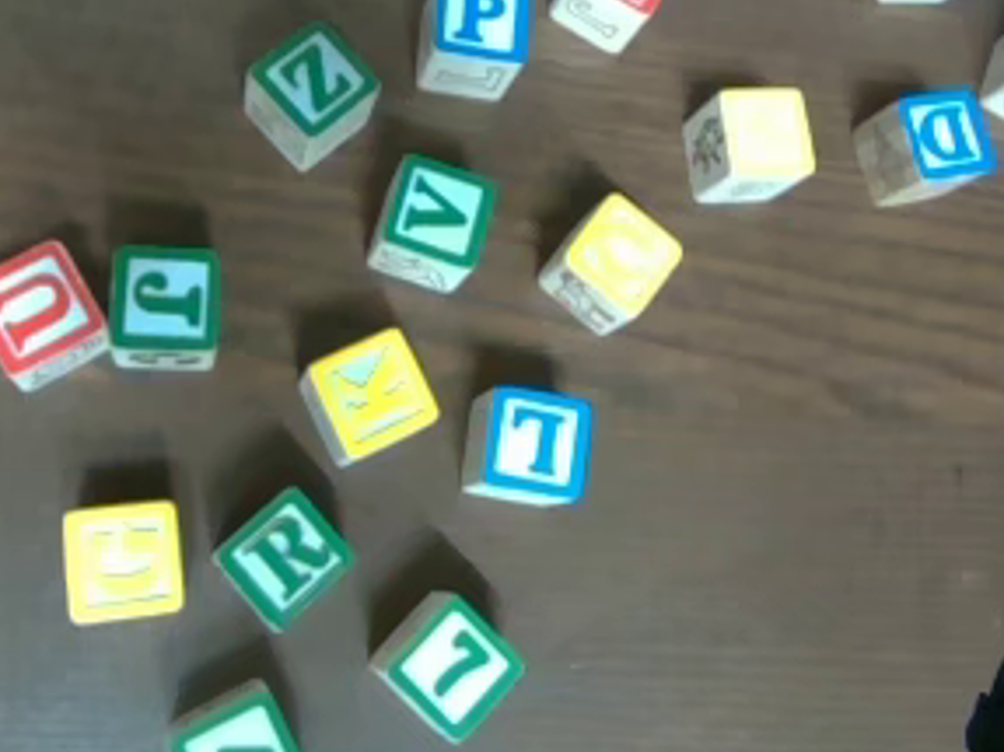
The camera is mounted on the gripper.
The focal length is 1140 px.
[request] Coming at the yellow-topped cube near column 117, row 540 from the same side as the plain wooden cube near column 746, row 141: is that the right or left in the camera image?
[reply] Right
[request] In the camera view, does sliding the yellow-topped cube near column 117, row 540 toward the plain wooden cube near column 746, row 141 mean moving it left or right?
[reply] Right
[request] If this photo were rotated 180 degrees, which would then sit nearer the top edge, the plain wooden cube near column 746, row 141 or the yellow-topped cube near column 117, row 540?
[reply] The yellow-topped cube
